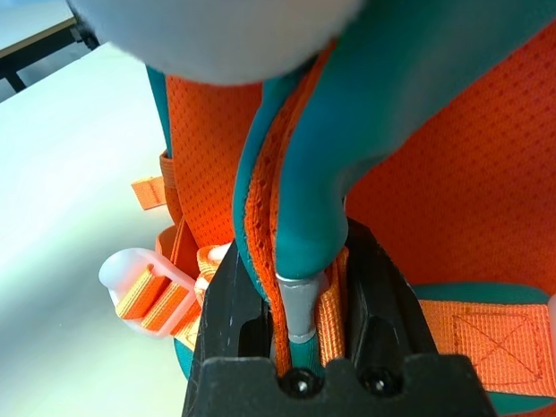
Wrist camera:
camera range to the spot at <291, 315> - 8.0 cm
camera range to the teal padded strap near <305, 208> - 7.0 cm
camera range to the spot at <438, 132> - 10.6 cm
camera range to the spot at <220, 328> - 7.5 cm
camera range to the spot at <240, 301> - 8.0 cm
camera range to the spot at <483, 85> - 9.7 cm
